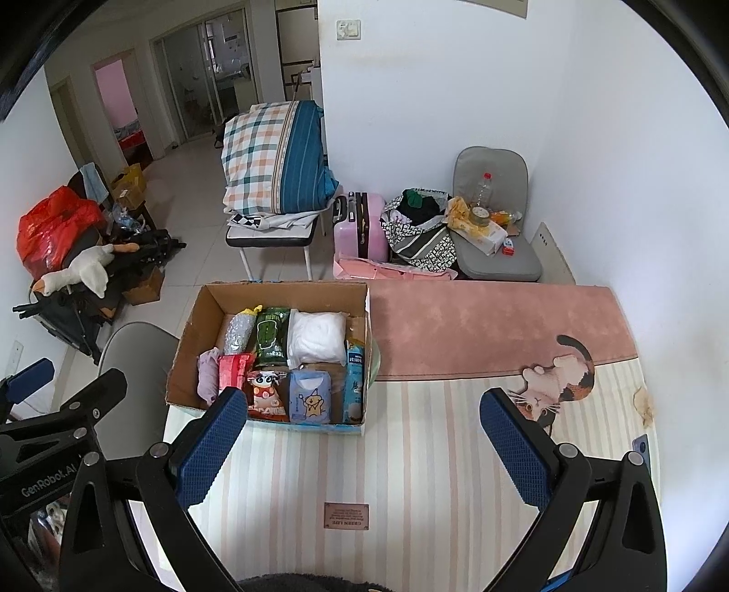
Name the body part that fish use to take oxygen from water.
Fish use their gills to take oxygen from water.
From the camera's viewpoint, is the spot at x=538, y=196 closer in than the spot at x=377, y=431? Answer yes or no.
no
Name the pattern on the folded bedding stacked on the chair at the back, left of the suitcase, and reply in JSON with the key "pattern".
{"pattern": "plaid"}
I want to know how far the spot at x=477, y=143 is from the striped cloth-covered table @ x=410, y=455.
120.0 cm
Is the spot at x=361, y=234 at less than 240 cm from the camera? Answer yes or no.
yes
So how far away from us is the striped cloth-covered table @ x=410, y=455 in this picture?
42.7 cm
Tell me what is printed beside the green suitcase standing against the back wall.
The suitcase by the back wall is pink or light purple, not green, and I can't see anything clearly printed beside it.
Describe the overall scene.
A pair of black robotic grippers with blue pads reaches over a table covered with a striped cloth that has a cat picture on it. An open cardboard box of packaged goods and other small items sits on the table. Behind it are chairs piled with belongings, a suitcase and a doorway leading to other rooms.
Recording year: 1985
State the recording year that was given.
The recording year given is 1985.
